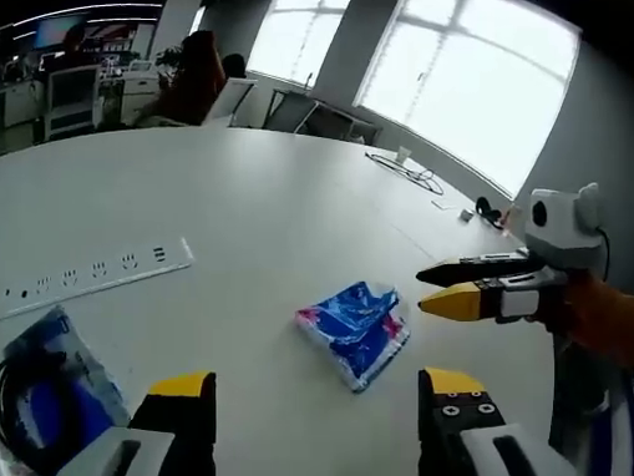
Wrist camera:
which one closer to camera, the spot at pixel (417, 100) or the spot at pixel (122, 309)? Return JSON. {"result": "spot at pixel (122, 309)"}
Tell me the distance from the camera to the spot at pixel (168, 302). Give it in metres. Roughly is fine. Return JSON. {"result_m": 0.24}
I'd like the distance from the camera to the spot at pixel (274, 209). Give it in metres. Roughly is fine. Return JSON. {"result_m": 0.47}
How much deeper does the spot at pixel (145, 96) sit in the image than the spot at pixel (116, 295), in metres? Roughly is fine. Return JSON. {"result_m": 1.72}
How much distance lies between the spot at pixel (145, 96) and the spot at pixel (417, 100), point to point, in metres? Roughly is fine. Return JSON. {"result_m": 2.63}
